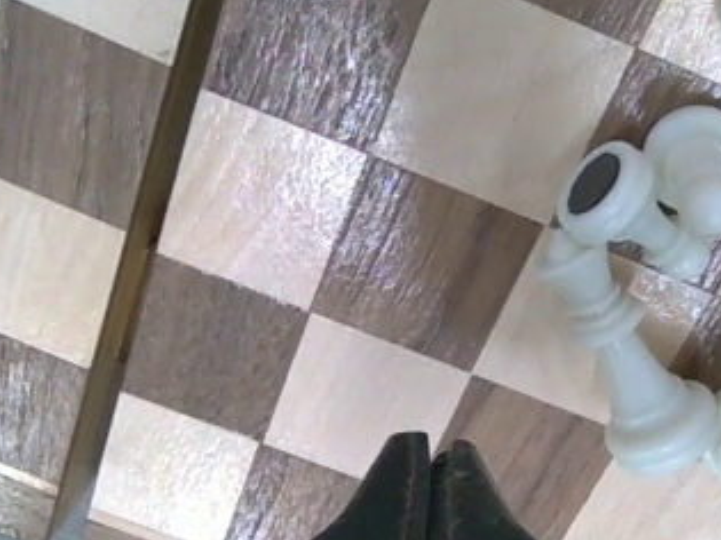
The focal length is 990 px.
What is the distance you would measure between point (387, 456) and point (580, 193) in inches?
1.97

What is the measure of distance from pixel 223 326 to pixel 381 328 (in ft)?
0.091

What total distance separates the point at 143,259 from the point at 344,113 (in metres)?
0.046

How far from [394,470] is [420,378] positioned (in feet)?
0.172

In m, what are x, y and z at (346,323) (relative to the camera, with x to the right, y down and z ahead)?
(-0.002, 0.009, 0.170)

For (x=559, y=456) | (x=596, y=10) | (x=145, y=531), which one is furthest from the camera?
(x=145, y=531)

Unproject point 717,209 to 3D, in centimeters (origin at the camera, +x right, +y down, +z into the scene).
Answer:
(5.2, -0.9, 14.0)

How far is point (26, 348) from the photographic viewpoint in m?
0.187

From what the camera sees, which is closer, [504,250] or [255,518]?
[504,250]

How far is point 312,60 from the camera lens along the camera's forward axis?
5.94 inches

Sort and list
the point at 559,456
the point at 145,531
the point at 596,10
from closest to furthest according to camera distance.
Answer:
the point at 596,10
the point at 559,456
the point at 145,531

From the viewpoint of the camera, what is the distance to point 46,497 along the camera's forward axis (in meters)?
0.203

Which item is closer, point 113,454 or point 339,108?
point 339,108

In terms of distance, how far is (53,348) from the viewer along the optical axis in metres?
0.186

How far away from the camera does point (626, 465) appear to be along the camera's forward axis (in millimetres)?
162

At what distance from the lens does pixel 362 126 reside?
0.154 metres

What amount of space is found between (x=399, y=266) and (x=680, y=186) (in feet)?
0.154

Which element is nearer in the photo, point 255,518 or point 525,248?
point 525,248

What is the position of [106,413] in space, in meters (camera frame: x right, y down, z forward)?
(-0.047, 0.027, 0.190)

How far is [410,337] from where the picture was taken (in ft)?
0.556

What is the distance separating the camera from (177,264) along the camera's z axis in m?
0.171

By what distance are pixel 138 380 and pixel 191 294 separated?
22mm

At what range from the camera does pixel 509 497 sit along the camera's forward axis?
18.1 cm
